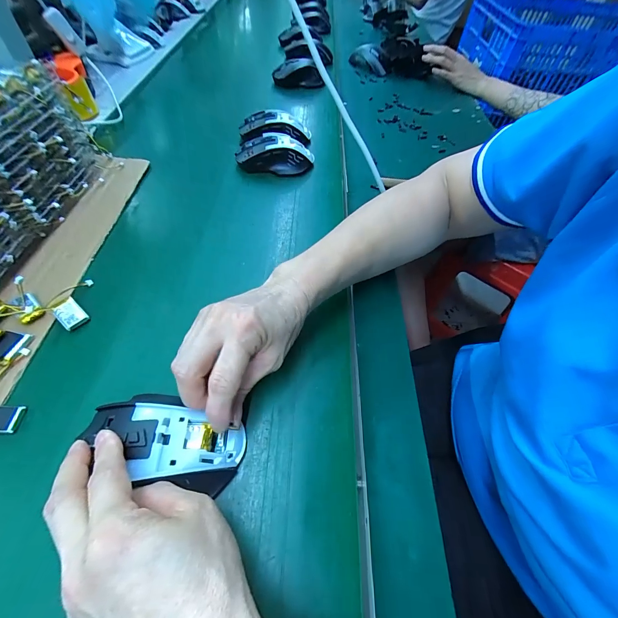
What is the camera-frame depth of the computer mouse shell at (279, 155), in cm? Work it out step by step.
Opposite edges: (235, 153), (313, 162)
Real size across the line of sight ≈ 11.8 cm
Size in pixels = √((313 − 235)² + (162 − 153)²) = 79 px
Focal length ≈ 310 px
Distance from the camera = focal length × real size / size in pixels = 310 × 11.8 / 79 = 46.3 cm
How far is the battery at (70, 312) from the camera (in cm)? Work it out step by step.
Opposite edges: (60, 304), (80, 326)
Real size across the line of sight ≈ 2.8 cm
Size in pixels = √((80 − 60)² + (326 − 304)²) = 30 px
Distance from the camera = focal length × real size / size in pixels = 310 × 2.8 / 30 = 28.9 cm
